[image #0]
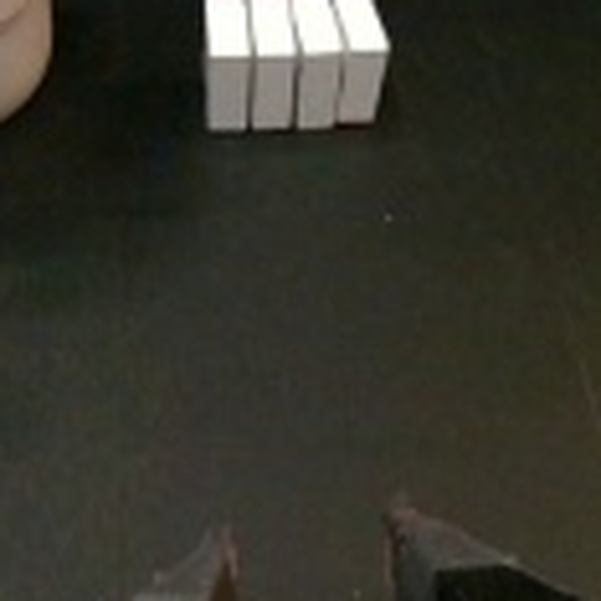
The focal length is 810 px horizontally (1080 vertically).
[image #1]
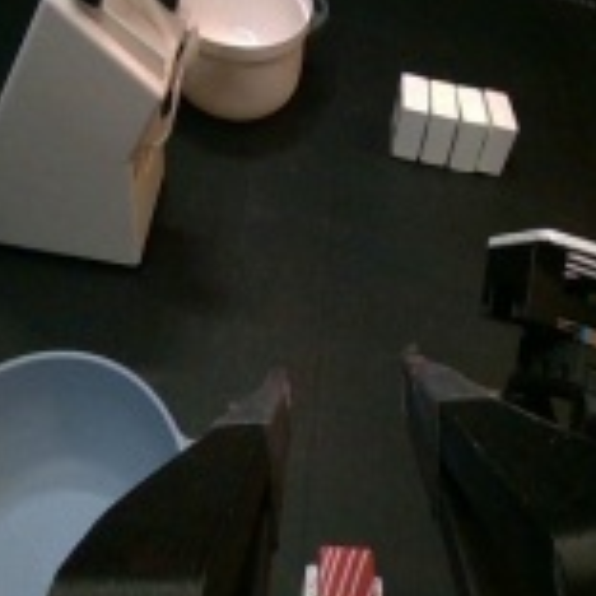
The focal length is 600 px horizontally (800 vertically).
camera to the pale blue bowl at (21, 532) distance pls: 27.9 cm
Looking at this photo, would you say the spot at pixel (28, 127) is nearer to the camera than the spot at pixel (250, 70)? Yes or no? yes
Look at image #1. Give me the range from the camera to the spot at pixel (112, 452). 29.0 cm
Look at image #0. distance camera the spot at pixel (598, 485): 34.0 cm
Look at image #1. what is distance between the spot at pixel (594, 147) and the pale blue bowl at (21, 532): 48.5 cm
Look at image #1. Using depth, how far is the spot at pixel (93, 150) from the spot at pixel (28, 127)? 3.3 cm
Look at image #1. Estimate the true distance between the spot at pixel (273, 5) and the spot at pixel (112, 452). 32.2 cm
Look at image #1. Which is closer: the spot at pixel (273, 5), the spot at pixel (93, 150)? the spot at pixel (93, 150)
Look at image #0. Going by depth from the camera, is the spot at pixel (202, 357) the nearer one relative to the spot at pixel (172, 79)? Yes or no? yes
